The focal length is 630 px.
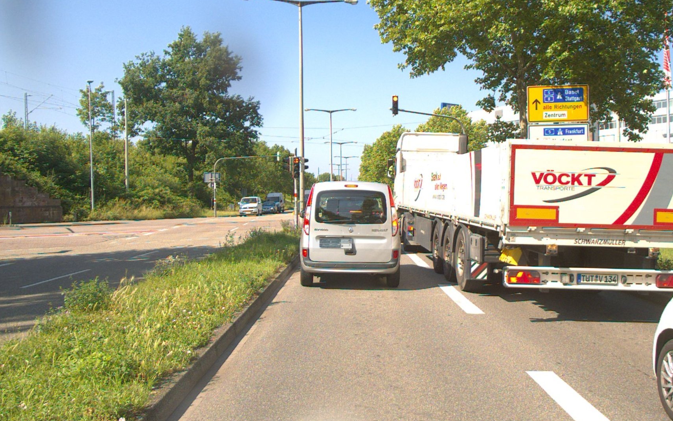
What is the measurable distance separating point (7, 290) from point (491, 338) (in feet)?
30.3

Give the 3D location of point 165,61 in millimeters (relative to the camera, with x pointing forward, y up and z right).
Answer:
(75735, 16899, -20367)

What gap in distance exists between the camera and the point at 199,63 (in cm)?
7615

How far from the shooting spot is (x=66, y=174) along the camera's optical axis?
165ft

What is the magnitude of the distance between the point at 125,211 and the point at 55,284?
39.9m

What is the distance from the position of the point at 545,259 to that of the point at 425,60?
1372cm

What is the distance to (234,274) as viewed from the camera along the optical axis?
9664 millimetres

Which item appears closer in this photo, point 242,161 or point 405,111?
point 405,111

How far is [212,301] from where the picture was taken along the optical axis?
7595 mm

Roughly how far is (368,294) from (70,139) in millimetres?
59175

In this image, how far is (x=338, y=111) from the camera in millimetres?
65244

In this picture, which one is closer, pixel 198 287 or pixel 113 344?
pixel 113 344

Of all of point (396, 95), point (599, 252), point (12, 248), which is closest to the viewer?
point (599, 252)

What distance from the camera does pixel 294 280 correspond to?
11969 mm

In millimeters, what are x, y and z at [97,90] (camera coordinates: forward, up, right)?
(60783, 10896, -22703)

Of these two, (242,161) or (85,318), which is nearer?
(85,318)

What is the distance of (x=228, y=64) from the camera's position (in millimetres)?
78598

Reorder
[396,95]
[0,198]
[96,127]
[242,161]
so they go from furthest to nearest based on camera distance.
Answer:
[242,161]
[96,127]
[0,198]
[396,95]

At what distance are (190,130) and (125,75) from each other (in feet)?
33.9

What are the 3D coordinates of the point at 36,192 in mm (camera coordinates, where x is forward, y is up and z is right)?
(46525, 1246, -21707)

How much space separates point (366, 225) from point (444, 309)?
2.23 m

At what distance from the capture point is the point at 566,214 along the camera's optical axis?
8.05 meters

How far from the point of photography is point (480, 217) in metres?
9.26
